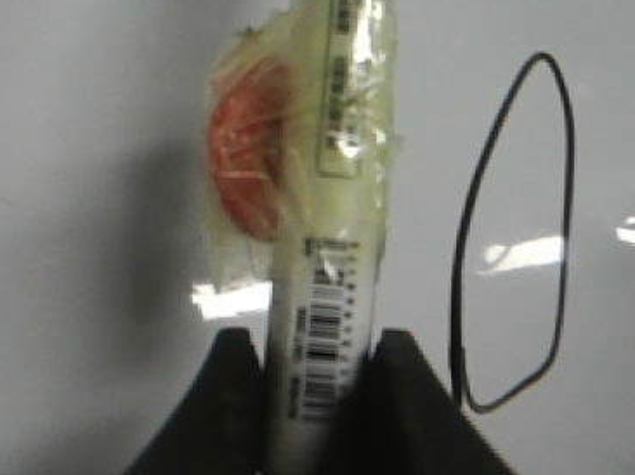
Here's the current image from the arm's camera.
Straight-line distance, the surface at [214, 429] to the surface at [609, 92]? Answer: 15.9 cm
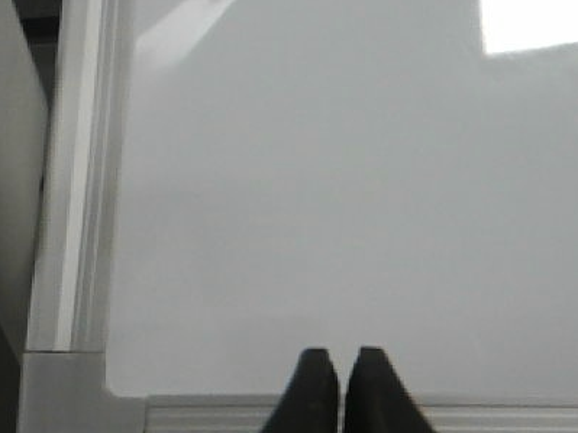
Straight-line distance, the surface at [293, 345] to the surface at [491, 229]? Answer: 5.5 cm
